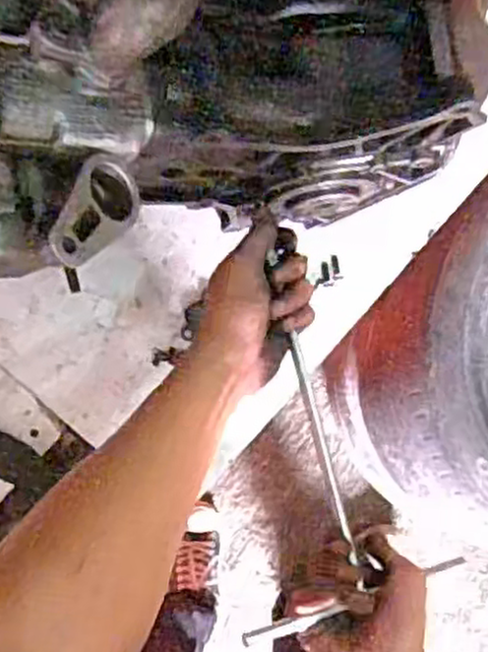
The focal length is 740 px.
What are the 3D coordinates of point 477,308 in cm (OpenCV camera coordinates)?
(27.1, -1.6, 84.7)

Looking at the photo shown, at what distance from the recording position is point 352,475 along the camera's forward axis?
135.1 cm

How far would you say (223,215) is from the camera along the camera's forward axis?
0.690m

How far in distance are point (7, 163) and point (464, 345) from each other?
1.914 feet

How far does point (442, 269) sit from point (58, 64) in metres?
0.560

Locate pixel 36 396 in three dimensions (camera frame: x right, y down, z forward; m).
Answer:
(-0.190, 0.069, 0.688)

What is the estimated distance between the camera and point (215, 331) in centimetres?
50.3

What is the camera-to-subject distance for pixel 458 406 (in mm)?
843

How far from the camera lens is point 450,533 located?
1.320 meters

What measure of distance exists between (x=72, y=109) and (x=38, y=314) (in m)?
0.314

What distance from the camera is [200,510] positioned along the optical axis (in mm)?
1298

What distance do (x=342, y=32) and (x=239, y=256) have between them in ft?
0.557

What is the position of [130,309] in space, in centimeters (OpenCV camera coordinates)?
(-10.5, -1.1, 70.8)

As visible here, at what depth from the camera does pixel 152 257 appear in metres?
0.710

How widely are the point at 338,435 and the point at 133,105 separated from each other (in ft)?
3.286

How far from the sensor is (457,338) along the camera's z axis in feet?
2.753

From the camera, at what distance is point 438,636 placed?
4.444 feet
